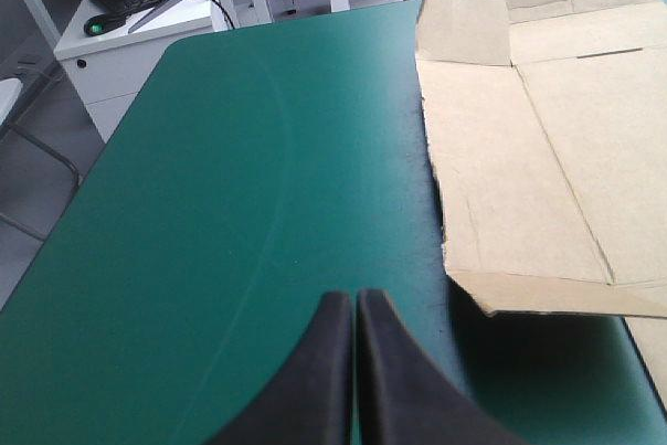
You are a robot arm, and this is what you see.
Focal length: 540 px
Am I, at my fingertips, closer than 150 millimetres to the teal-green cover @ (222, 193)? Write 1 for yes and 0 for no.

0

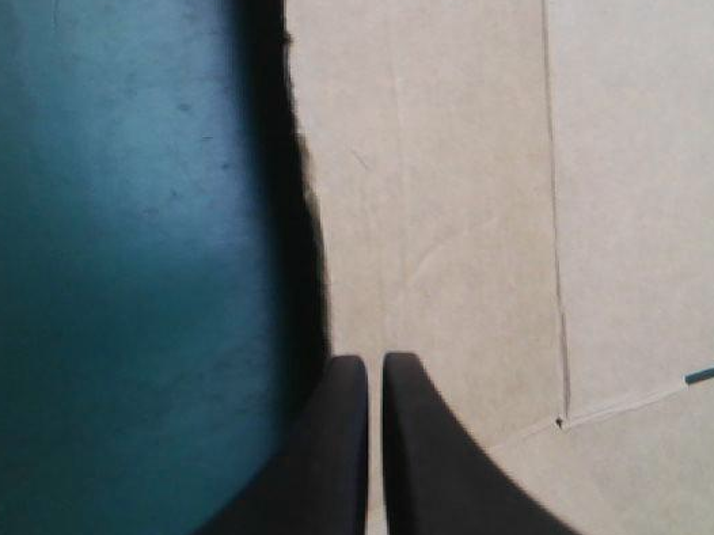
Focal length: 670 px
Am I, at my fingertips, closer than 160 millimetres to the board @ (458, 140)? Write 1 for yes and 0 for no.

1

